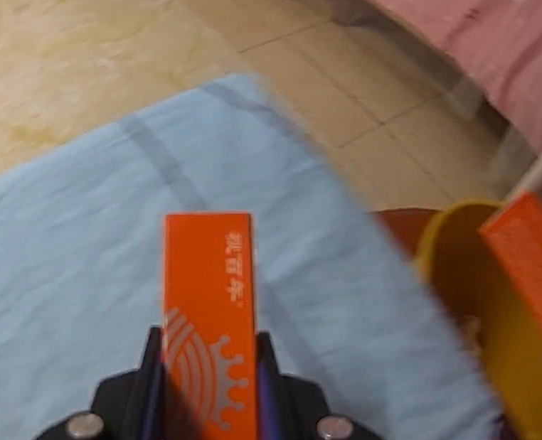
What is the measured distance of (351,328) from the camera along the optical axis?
19.8 centimetres

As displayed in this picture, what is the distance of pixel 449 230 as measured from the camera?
0.405 meters

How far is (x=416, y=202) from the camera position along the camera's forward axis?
3.915 ft

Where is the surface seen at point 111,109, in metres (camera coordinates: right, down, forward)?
(-0.478, -0.343, 1.247)

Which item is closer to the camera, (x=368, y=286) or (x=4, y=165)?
(x=368, y=286)

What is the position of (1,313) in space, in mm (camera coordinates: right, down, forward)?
(-129, 44, 179)

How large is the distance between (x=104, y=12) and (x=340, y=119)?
1015 millimetres

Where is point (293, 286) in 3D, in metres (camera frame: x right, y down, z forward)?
(0.011, 0.031, 0.206)

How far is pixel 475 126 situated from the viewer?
139.6 cm

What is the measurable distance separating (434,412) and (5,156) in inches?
51.58

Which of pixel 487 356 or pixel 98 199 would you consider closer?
pixel 98 199

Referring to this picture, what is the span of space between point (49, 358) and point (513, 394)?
1.600 ft

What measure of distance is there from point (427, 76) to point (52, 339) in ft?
4.972

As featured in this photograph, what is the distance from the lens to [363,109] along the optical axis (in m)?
1.351

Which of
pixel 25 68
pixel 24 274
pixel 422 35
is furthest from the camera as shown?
pixel 25 68

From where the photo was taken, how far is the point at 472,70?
1.117 meters

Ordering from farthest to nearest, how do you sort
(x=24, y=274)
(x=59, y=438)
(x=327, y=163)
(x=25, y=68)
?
(x=25, y=68) > (x=327, y=163) > (x=24, y=274) > (x=59, y=438)

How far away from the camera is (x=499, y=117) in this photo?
1.442 m

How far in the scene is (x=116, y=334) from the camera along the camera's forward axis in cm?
18.3

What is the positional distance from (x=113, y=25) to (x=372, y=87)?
96.9 centimetres

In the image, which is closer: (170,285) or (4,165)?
(170,285)

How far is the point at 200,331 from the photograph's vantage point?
0.344ft

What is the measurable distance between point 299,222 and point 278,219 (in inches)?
0.43
